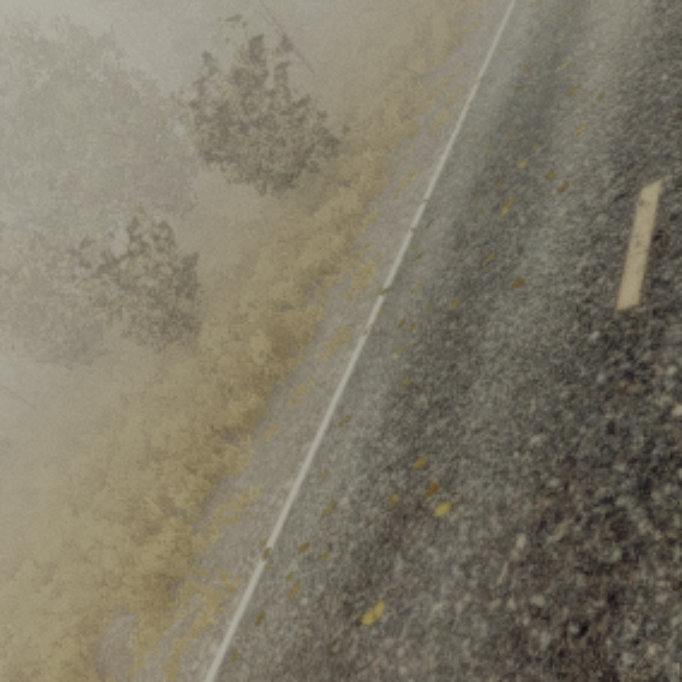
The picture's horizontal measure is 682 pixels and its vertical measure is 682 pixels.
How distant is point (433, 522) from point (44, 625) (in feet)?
24.3

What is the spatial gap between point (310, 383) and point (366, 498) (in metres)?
3.38

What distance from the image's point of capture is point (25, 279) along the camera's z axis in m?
19.7

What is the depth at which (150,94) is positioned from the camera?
2393 cm

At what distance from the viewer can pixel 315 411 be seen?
936 centimetres

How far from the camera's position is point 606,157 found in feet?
26.1

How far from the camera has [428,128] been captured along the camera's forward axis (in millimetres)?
13981

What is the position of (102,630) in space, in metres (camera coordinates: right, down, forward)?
(-3.16, 3.82, 9.58)

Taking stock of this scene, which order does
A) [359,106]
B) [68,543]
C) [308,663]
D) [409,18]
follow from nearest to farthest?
[308,663], [68,543], [359,106], [409,18]

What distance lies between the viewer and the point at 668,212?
658 centimetres

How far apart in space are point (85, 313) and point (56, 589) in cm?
1004

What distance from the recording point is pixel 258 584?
7275 millimetres

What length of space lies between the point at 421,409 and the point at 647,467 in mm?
2583

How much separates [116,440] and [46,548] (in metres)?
2.57

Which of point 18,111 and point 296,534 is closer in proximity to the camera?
point 296,534

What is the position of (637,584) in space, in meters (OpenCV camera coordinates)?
(1.56, 1.33, 4.36)

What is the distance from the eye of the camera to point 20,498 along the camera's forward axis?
17557 millimetres

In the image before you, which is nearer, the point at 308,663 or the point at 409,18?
the point at 308,663

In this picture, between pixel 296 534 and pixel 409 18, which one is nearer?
pixel 296 534

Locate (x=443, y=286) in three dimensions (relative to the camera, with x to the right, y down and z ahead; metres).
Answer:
(1.05, -0.57, 8.69)

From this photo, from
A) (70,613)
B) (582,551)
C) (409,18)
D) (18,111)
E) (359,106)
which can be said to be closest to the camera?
(582,551)

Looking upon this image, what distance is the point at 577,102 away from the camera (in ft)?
30.8

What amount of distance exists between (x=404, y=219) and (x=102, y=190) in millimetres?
14015
